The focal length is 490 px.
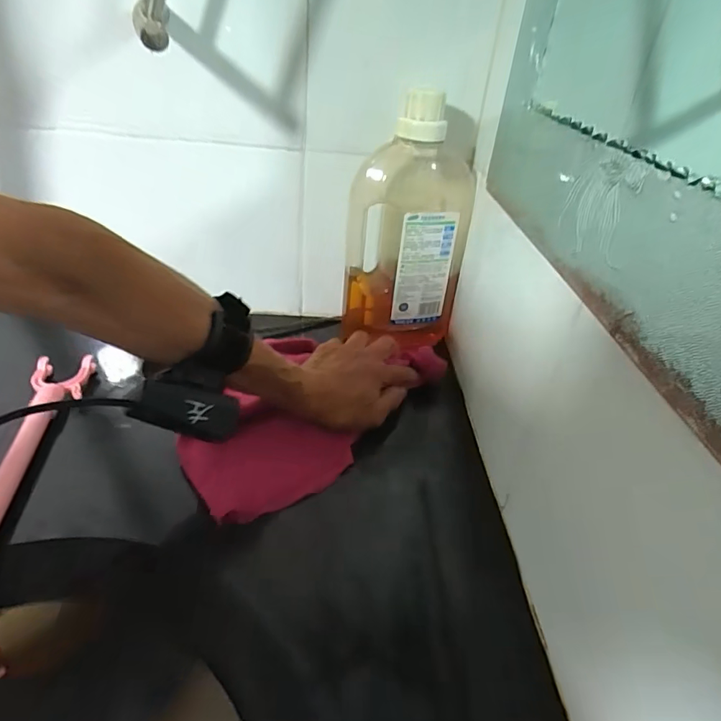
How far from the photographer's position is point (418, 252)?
1.550 feet

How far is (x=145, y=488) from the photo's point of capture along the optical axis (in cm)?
67.9

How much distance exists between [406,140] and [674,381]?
1.034ft

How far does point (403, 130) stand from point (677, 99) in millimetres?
318

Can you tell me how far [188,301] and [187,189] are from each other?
0.815 feet

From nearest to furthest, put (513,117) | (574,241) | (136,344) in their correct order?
(574,241) < (136,344) < (513,117)

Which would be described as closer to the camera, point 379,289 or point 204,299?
point 204,299

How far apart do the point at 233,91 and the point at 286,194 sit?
0.103 meters

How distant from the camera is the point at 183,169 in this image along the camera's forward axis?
0.487 metres

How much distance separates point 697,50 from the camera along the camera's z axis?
1.555 ft

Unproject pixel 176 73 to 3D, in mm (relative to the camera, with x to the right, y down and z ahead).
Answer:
(-167, -261, 438)

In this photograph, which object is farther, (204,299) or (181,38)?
(181,38)

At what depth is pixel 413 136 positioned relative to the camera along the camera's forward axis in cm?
41.8

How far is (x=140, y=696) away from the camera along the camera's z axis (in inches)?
29.23

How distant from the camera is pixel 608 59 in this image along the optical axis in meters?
0.435

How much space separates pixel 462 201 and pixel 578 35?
0.156m

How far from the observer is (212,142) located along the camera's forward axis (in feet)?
1.547

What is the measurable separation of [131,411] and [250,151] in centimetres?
28.9

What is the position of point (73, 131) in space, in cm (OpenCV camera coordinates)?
(-27.5, -21.9, 46.1)

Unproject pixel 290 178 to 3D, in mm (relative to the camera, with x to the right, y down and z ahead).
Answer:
(-71, -184, 488)

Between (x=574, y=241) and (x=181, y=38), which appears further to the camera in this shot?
(x=181, y=38)

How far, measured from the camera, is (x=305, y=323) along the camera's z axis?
0.581 meters

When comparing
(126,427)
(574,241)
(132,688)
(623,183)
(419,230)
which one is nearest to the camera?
(623,183)
